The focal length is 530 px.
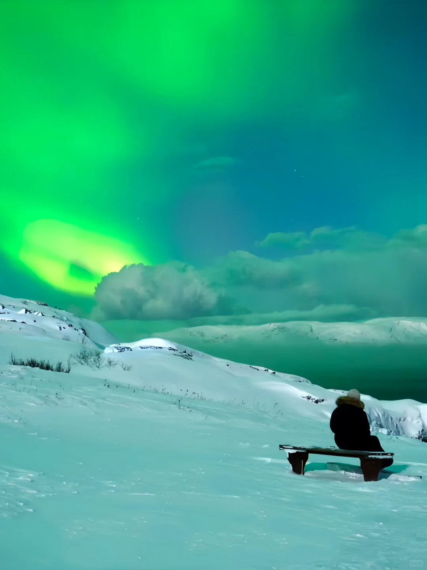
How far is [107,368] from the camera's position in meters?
21.4

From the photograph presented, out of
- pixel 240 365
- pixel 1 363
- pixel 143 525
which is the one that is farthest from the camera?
pixel 240 365

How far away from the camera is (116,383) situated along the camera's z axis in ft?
52.4

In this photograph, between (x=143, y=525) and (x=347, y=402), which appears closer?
(x=143, y=525)

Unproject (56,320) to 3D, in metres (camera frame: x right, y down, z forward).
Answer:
(-10.02, 2.28, 33.91)

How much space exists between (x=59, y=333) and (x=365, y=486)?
85.5 feet

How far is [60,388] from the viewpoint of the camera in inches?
496

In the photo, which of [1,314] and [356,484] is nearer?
[356,484]

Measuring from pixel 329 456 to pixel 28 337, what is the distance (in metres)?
17.6

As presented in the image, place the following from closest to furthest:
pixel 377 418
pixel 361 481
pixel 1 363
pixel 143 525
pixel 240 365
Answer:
pixel 143 525
pixel 361 481
pixel 1 363
pixel 377 418
pixel 240 365

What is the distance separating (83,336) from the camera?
104 feet

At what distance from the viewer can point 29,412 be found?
9945 mm

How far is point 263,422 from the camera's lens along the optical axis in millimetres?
12398

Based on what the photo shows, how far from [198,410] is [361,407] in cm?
577

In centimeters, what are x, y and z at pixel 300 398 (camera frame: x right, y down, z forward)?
(379, 490, 2309)

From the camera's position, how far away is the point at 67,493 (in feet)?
17.5

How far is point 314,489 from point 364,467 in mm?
962

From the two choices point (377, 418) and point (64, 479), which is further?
point (377, 418)

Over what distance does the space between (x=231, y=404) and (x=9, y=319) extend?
57.1ft

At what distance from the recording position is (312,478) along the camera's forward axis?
7.06 metres

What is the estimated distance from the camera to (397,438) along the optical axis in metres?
13.8

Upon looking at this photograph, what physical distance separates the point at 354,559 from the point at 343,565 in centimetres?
18

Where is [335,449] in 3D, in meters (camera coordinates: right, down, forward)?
(1.60, 2.17, 6.99)
